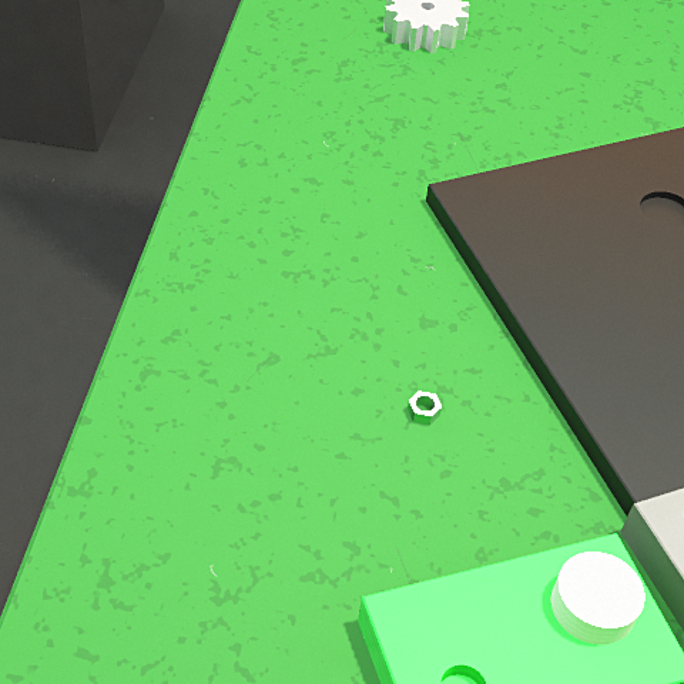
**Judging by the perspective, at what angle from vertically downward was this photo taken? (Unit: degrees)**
Roughly 41 degrees.

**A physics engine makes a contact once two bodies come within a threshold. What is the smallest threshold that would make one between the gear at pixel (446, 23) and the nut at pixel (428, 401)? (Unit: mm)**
Roughly 200 millimeters.

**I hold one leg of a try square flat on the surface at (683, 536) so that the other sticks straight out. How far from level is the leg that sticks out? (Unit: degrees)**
Roughly 90 degrees.

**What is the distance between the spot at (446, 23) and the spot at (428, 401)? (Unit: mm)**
Roughly 209 millimeters.

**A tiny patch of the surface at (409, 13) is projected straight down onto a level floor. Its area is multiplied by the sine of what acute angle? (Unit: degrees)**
Roughly 89 degrees.

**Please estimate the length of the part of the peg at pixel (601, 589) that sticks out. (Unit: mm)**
Roughly 10 millimeters.

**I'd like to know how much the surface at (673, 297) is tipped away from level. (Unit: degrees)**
Roughly 0 degrees.

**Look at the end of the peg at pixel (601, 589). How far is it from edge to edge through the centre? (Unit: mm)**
Roughly 23 millimeters.

